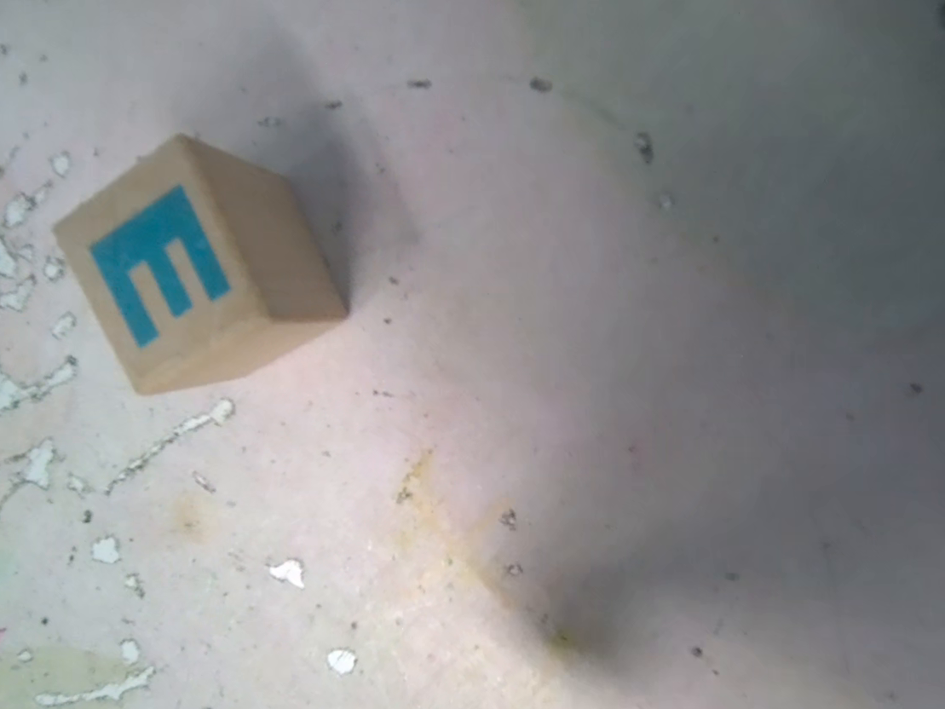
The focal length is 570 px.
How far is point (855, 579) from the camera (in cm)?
11.0
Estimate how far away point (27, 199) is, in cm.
12.4
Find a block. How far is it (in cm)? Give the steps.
Pixel: (194, 261)
Edge pixels: (95, 314), (299, 210)
Span in the image = √((299 − 95)² + (314 − 210)²) = 229 px
Physical span ≈ 3.9 cm
Depth = focal length × physical span / span in the image = 570 × 3.9 / 229 = 9.7 cm
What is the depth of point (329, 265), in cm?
11.6
